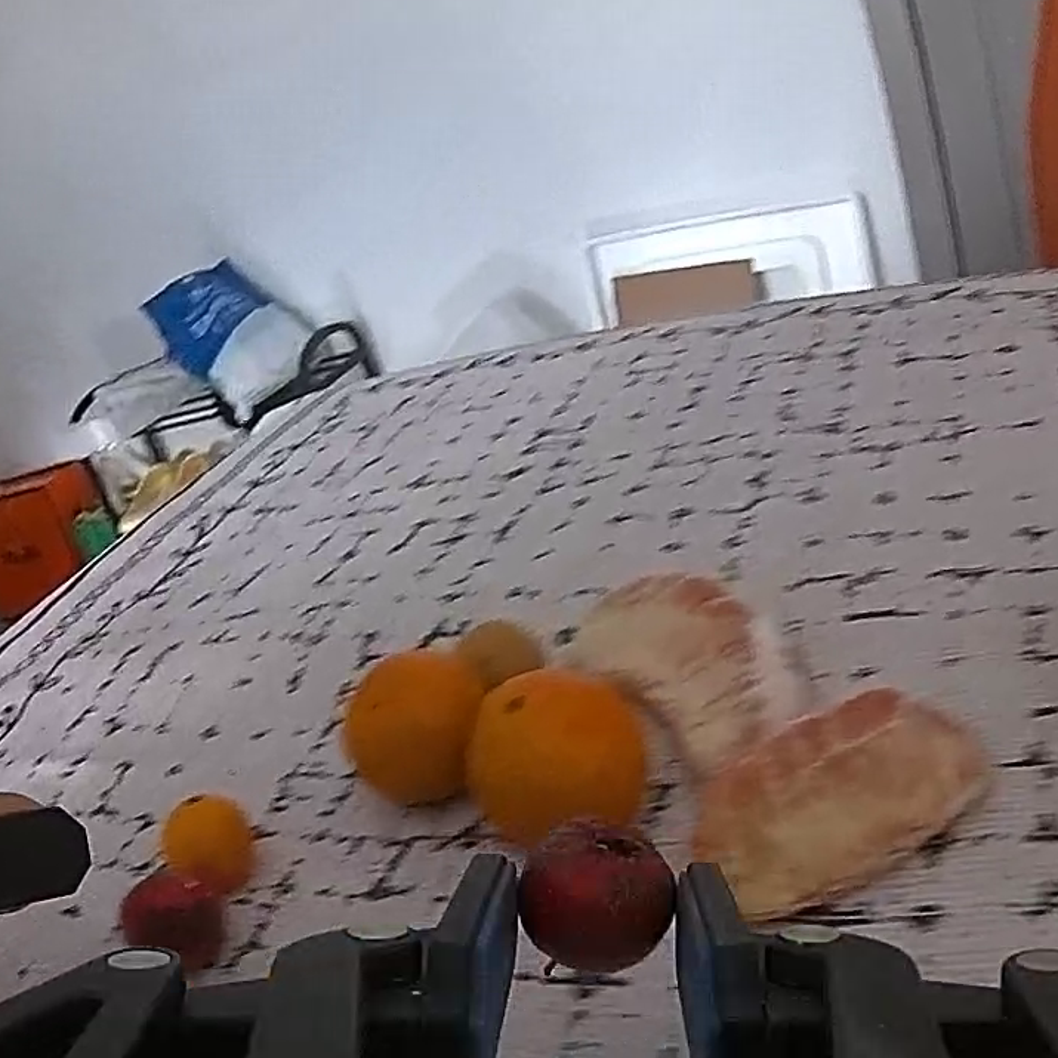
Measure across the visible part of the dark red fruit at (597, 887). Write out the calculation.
Actual span ≈ 1.9 cm
Edges: (597, 823), (597, 972)
Span in pixels = 972 − 823 = 149 px
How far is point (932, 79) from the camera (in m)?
1.47
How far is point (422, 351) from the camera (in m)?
1.99
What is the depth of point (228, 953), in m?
0.24
